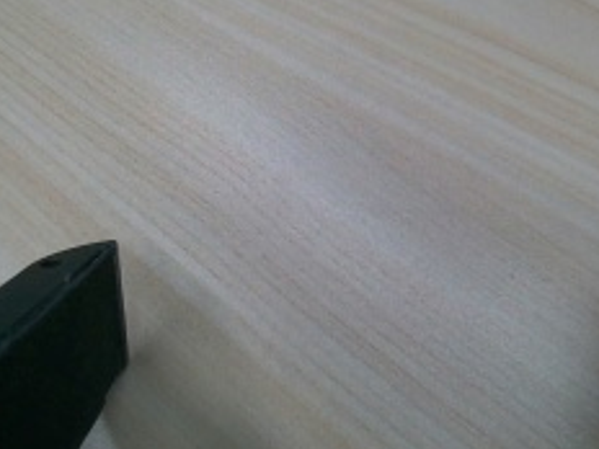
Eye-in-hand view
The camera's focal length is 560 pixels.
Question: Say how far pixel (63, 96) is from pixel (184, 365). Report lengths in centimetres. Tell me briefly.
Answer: I get 6.9 cm.

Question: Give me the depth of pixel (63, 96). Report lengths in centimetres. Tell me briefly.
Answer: Approximately 12.8 cm.

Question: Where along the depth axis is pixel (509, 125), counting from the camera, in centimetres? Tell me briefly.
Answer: 11.9 cm from the camera.

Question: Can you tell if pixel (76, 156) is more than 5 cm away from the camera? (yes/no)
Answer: Yes

